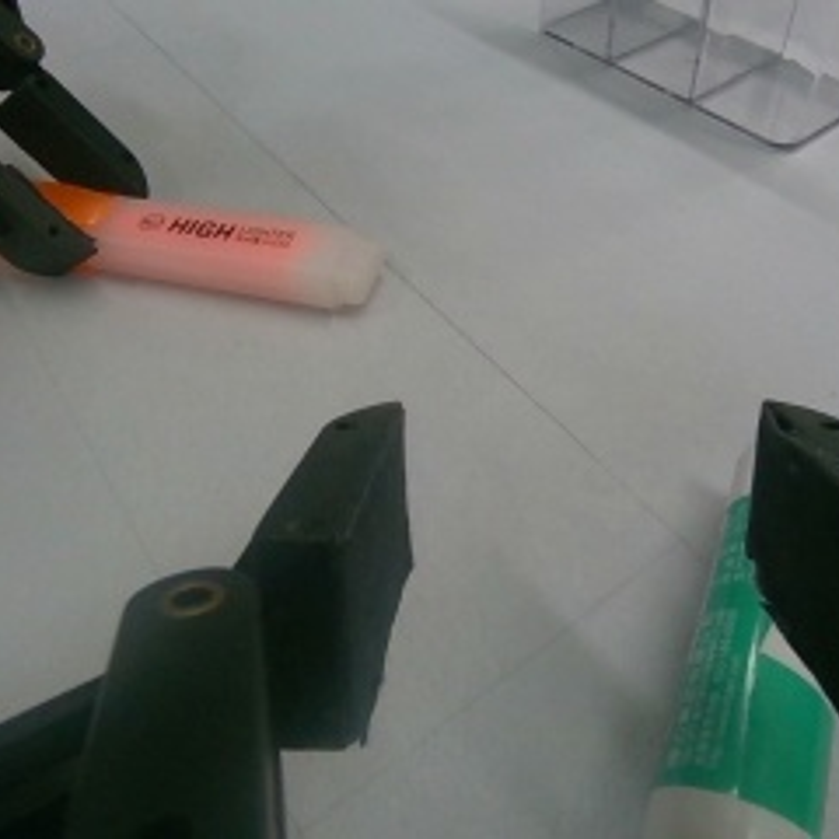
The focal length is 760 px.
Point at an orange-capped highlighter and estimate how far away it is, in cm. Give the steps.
Location: (288, 260)
Edges: (79, 226), (379, 275)
Size in pixels = √((379 − 79)² + (275 − 226)²) = 304 px
Physical size ≈ 8.5 cm
Distance from the camera = focal length × physical size ÷ size in pixels = 760 × 8.5 ÷ 304 = 21.2 cm
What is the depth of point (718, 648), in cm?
12.5
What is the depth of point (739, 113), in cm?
26.9
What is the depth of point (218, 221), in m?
0.210
